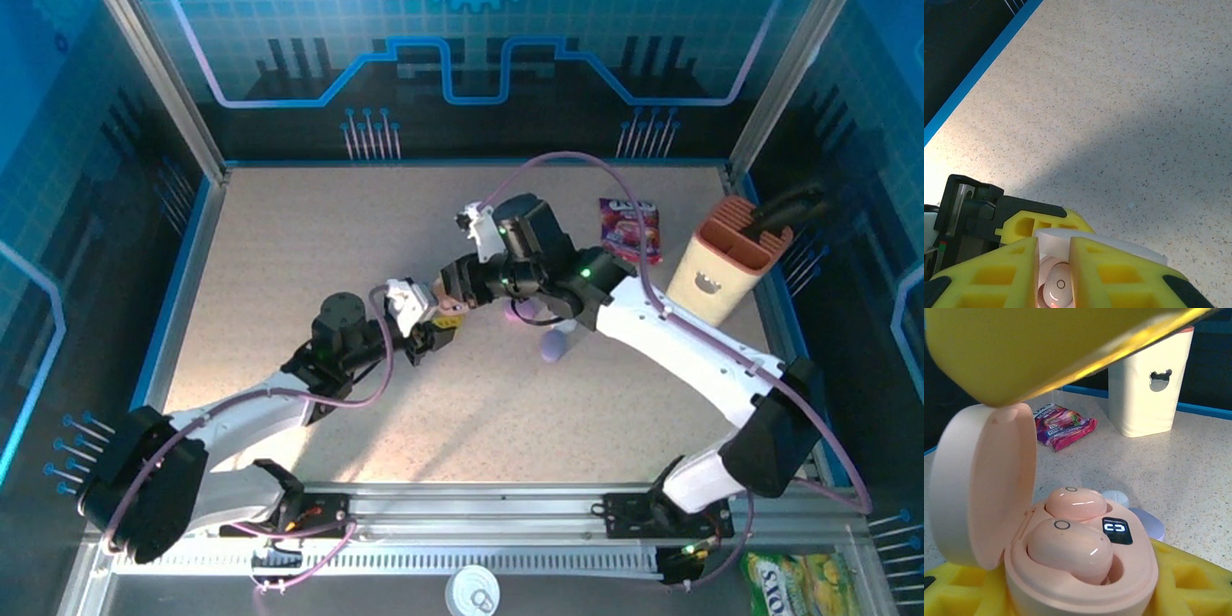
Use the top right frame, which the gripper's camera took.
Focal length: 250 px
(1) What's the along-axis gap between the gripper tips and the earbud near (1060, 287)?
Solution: approx. 1.1 centimeters
